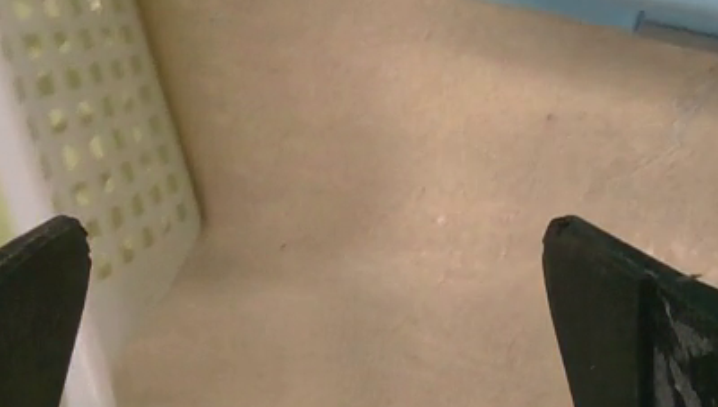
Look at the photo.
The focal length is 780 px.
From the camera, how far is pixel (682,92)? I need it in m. Close to 0.212 m.
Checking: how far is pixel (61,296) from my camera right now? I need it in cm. Roughly 13.4 cm.
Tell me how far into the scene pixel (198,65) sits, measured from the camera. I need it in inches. I'd estimate 10.7 in.
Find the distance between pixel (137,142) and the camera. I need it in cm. Depth: 24.6 cm.
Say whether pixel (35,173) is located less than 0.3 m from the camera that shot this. yes
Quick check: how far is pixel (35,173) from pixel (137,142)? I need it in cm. Close to 6.3 cm.
